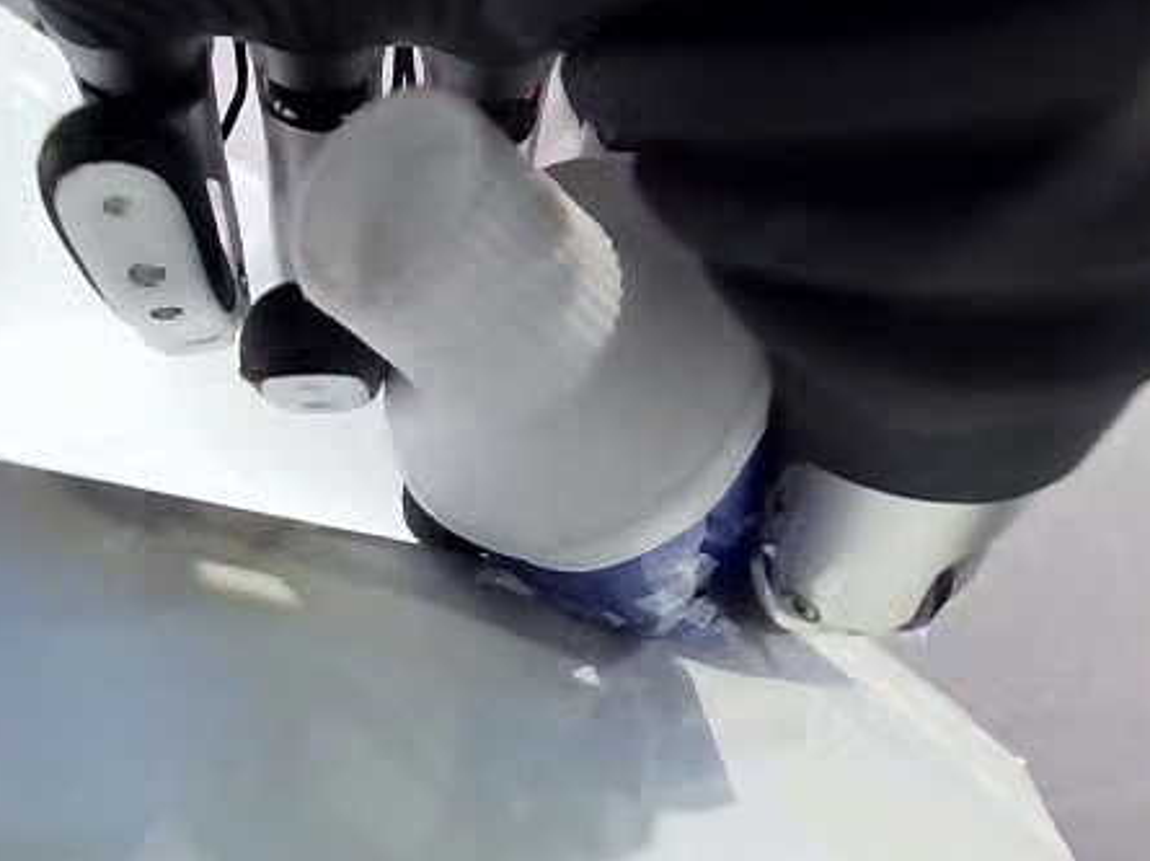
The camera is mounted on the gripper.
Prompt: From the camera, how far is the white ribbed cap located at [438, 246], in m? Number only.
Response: 0.075

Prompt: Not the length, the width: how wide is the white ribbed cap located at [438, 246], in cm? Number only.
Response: 2.5

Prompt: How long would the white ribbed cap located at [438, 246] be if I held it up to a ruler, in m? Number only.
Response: 0.036

